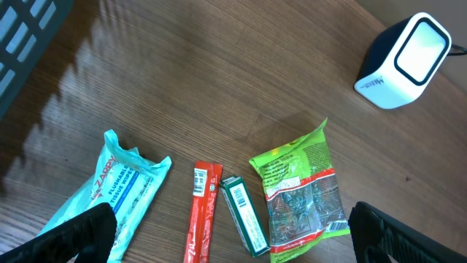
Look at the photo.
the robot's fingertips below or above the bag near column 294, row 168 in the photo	Below
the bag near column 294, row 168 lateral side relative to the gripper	Right
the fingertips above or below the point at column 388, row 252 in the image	Above
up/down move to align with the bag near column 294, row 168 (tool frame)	0.104m down
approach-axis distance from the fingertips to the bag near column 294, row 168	0.182m
